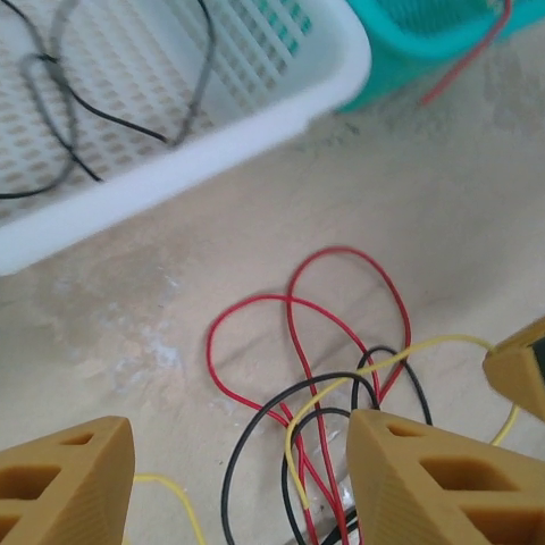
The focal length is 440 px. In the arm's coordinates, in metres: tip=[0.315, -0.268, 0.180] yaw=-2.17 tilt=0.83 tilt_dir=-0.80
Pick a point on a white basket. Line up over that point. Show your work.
White basket: at (294, 57)
Spot straight below the gripper: (173, 431)
Error right in the image ≈ 0.051 m
Error up in the image ≈ 0.197 m
Image right, in the arm's axes = (cos(yaw), sin(yaw)) = (cos(-2.17), sin(-2.17)) = (-0.564, -0.826)
Image up, in the arm's axes = (-sin(yaw), cos(yaw)) = (0.826, -0.564)
Move = error right × image right + error up × image up = 0.051 × (-0.564, -0.826) + 0.197 × (0.826, -0.564) = (0.134, -0.153) m
Goal = tip + move = (0.315, -0.268) + (0.134, -0.153) = (0.449, -0.421) m
Distance to move = √(0.134² + (-0.153)²) = 0.203 m
Lined up already (within 0.02 m)? 0.203 ≥ 0.02, so no
